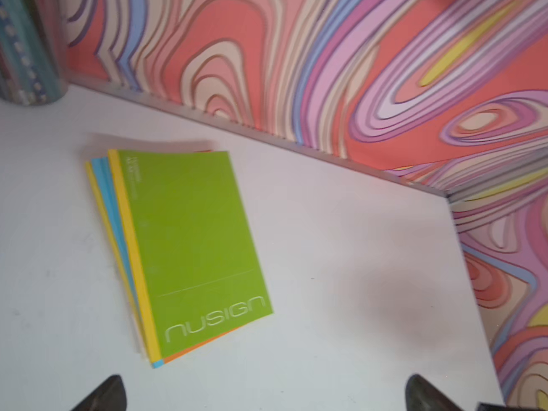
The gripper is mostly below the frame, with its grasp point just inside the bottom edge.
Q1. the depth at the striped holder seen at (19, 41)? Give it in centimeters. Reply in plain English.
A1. Approximately 25.5 centimeters.

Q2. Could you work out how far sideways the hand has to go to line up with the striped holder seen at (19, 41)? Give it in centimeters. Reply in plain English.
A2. 22.0 centimeters left.

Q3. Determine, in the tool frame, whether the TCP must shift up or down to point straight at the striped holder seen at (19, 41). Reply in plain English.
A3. The gripper should go up.

